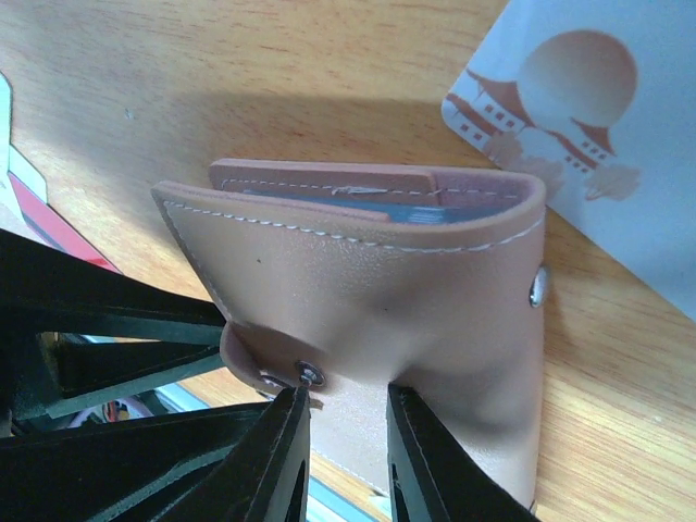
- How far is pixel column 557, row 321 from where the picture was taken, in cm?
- 7.5 cm.
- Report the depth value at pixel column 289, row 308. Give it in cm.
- 8.9 cm.
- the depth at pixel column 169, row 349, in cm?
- 13.3 cm.
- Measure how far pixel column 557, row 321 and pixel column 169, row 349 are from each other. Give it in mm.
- 111 mm.
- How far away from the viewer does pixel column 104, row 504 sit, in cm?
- 7.6 cm.
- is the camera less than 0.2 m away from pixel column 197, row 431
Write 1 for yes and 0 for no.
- 1
